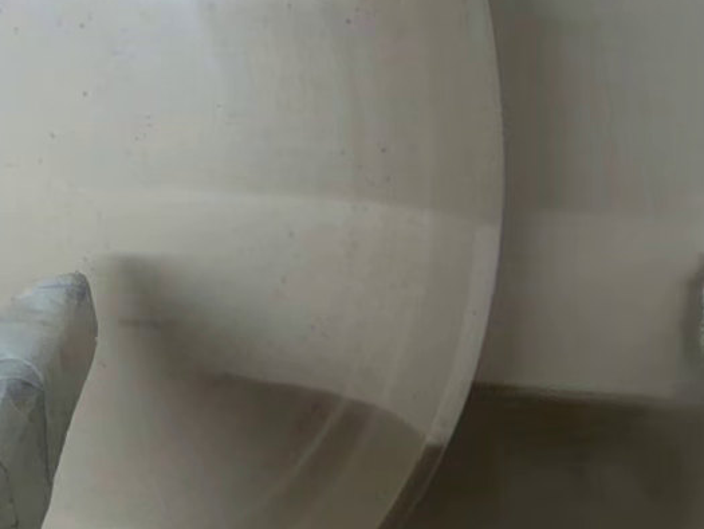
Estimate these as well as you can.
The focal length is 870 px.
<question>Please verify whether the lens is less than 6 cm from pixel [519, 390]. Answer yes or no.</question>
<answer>No.</answer>
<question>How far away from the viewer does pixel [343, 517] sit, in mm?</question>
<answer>147</answer>
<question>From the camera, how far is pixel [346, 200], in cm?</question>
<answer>13.0</answer>
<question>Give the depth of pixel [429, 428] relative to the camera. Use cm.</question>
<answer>13.8</answer>
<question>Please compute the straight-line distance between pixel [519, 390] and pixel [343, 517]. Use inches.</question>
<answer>1.5</answer>
